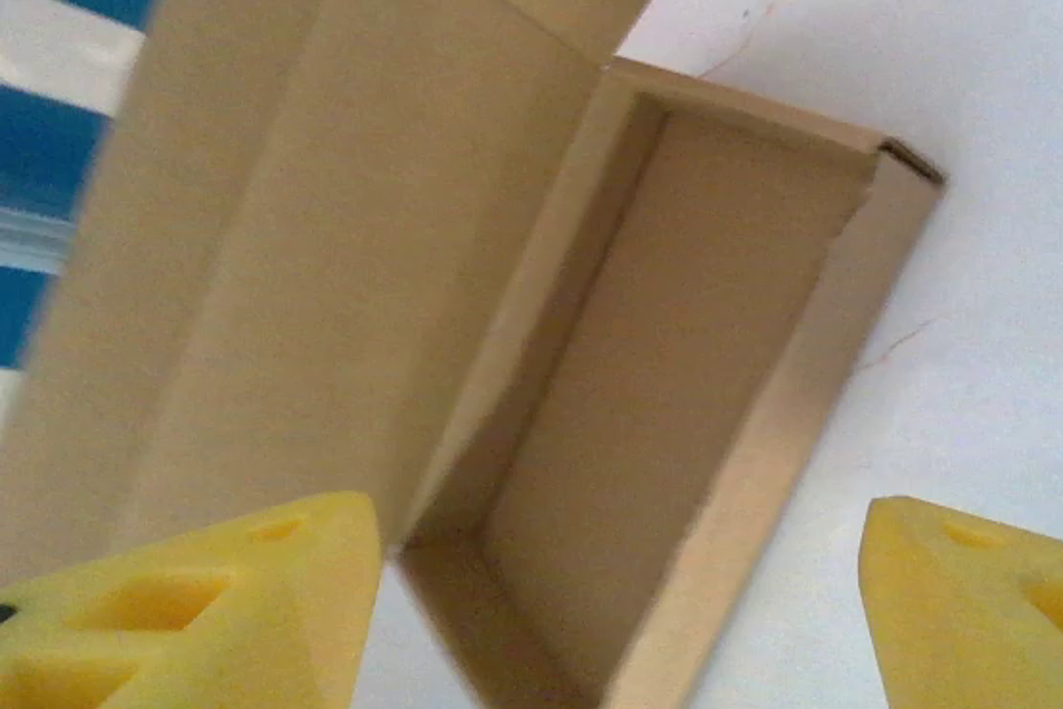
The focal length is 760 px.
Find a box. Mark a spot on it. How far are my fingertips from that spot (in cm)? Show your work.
Where the fingertips would meet: pixel (620, 530), depth ≈ 9.4 cm
Box: pixel (441, 259), depth ≈ 31.3 cm
Forward = object depth - fingertip depth = 31.3 - 9.4 = 21.9 cm
Right of the fingertips ≈ -7.1 cm
Down from the fingertips ≈ -3.4 cm
Distance = sqrt(forward^2 + right^2 + down^2) = sqrt(21.9^2 + (-7.1)^2 + (-3.4)^2) = 23.3 cm
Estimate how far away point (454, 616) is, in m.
0.37
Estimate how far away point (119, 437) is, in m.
0.23
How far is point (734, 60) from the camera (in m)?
0.38
